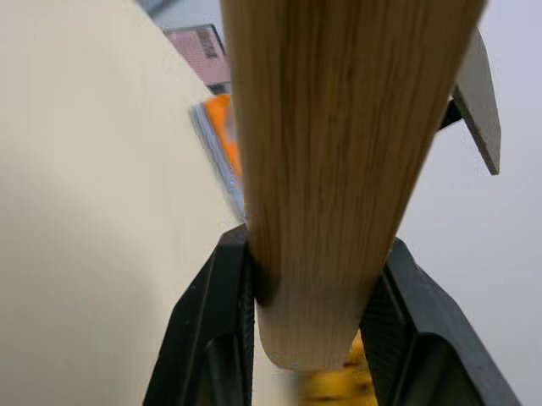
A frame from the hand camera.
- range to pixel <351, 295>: 73 mm.
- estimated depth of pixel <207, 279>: 66 mm.
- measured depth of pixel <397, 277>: 65 mm.
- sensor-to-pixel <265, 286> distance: 76 mm.
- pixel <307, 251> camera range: 64 mm.
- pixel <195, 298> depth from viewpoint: 63 mm.
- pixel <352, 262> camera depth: 65 mm.
